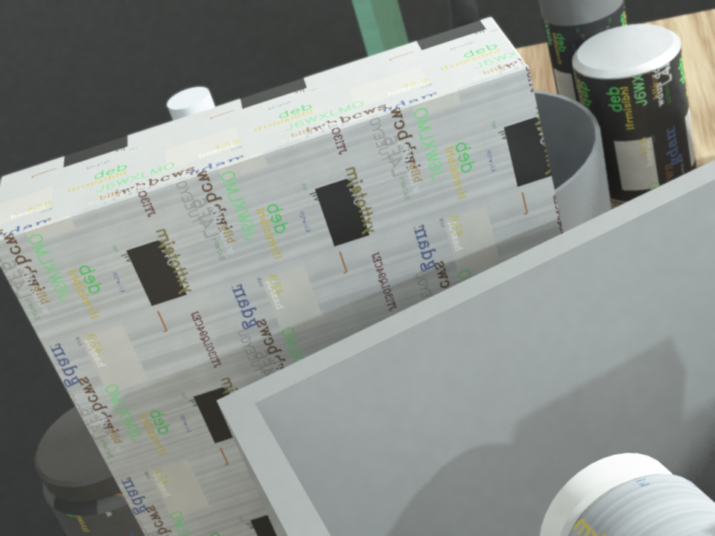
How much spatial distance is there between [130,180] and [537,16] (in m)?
2.95

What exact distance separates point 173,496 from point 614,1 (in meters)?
0.51

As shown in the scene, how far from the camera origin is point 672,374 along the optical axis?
1.684 ft

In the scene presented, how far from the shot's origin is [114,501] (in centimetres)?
61.4

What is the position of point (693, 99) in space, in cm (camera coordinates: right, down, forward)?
(27.0, -13.6, 96.1)

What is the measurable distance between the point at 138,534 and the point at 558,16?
47.8cm

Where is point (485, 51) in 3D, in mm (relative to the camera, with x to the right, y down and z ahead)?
(51, -86, 477)

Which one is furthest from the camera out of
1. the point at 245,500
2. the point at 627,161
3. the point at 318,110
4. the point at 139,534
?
the point at 627,161

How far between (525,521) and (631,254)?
129mm

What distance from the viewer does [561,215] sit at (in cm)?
73.8

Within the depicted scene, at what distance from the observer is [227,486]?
543 mm

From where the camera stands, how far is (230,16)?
3.92 m

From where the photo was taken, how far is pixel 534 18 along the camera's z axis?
3.27 m

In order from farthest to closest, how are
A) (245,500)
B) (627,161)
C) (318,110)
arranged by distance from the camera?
(627,161)
(245,500)
(318,110)

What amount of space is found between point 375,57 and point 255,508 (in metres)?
0.21

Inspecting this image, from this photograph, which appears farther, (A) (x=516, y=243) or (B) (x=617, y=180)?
(B) (x=617, y=180)

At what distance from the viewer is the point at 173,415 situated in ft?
1.70

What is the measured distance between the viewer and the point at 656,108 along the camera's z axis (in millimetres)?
813

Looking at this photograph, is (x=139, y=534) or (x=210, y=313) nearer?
(x=210, y=313)

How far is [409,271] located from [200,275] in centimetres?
8.6

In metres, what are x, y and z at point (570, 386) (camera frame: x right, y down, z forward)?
(0.088, 0.049, 0.493)

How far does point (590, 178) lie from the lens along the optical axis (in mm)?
750

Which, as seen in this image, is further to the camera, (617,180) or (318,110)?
(617,180)
